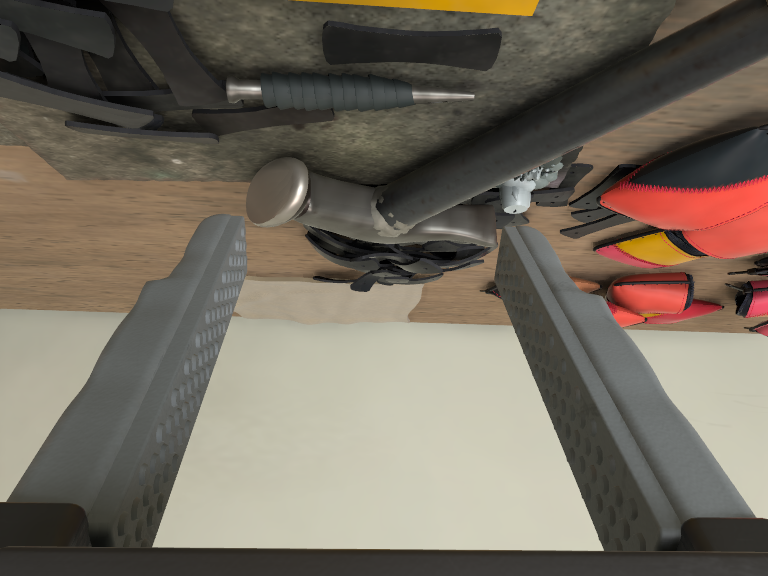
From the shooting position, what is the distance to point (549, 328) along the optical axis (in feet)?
0.409

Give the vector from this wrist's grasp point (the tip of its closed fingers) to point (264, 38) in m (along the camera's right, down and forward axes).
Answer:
(-0.041, -0.080, 0.055)

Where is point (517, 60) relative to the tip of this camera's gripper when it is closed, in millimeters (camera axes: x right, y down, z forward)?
(54, -76, 65)

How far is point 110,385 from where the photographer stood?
0.097 metres

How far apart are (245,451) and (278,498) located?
0.074 meters

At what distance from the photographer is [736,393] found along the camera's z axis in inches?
34.21

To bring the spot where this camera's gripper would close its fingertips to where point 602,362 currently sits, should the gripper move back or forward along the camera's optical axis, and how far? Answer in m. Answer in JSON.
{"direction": "back", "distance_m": 0.058}

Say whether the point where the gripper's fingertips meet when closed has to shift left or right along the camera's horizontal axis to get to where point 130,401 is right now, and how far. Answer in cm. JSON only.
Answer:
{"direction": "left", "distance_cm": 3.6}

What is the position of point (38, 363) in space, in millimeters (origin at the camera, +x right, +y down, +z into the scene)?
(-458, 100, 812)

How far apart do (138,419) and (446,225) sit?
0.934ft

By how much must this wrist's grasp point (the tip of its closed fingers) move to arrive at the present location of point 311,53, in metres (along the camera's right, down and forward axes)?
(-0.024, -0.078, 0.063)

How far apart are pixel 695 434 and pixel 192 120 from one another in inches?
9.85

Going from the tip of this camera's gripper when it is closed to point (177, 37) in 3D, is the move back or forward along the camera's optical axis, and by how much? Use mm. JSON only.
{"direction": "forward", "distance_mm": 47}

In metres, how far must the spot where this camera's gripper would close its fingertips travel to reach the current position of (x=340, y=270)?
0.430

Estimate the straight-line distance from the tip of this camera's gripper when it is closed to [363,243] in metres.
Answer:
0.294

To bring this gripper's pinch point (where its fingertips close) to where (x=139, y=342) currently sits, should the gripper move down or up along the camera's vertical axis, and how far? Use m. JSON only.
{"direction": "down", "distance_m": 0.020}

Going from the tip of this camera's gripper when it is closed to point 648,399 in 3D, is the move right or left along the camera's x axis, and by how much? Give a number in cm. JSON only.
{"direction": "right", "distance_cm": 4.7}

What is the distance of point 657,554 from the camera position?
63 millimetres

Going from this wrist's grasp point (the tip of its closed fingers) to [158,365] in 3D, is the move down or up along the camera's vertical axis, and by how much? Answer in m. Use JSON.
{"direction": "down", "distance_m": 0.024}

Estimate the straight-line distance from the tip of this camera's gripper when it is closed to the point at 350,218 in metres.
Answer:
0.163
